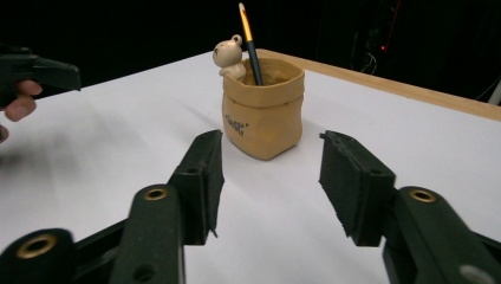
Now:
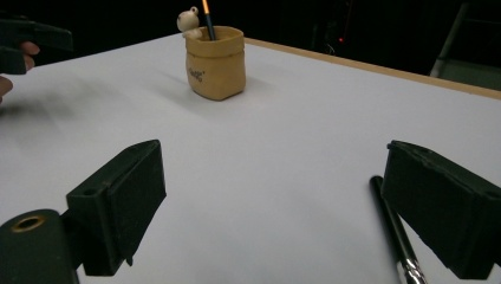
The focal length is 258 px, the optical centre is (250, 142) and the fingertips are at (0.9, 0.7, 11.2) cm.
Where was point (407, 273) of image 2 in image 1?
out of view
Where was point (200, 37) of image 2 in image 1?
[243, 76]
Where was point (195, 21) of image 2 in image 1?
[237, 55]
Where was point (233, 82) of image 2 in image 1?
[286, 137]
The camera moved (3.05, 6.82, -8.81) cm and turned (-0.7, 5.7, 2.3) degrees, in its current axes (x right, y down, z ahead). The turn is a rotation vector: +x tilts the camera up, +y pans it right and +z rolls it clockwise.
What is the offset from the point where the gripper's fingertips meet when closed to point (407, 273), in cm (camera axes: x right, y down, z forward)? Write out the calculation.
In image 1: out of view, so can't triangulate
Depth by eye ≈ 13.9 cm
Right of the camera ≈ 8.6 cm
Down from the camera ≈ 7.2 cm
From the fingertips = (right, down, depth) - fingertips = (8.6, 7.2, 13.9) - (0.9, 0.7, 11.2) = (7.7, 6.5, 2.7) cm
Would closing now pinch that exact spot? no
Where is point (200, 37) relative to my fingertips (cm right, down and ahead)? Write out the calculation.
In image 1: (243, 76)
Lens distortion: small
Corrected for the turn = (243, 76) rotated by (0.7, -5.7, -2.3) degrees = (214, 73)
Parallax in y = 73 - 37 = 36 px
Pixels from centre = 73 - 142 = -69 px
Depth = (focal length * move down - pixels from centre * move ahead) / parallax = (258 * 6.82 - (-69) * (-8.81)) / 36 = (1759.56 - 607.89) / 36 = 1151.67 / 36 = 32.0 cm
Right of the camera = (x - centre x) * depth / focal length = (200 - 250) * 32.0 / 258 = -6.2 cm
Down from the camera = (y - centre y) * depth / focal length = (37 - 142) * 32.0 / 258 = -13.0 cm
From the fingertips = (right, down, depth) - fingertips = (-6.2, -13.0, 32.0) - (0.9, 0.7, 11.2) = (-7.1, -13.7, 20.8) cm
Would closing now pinch that exact spot? no
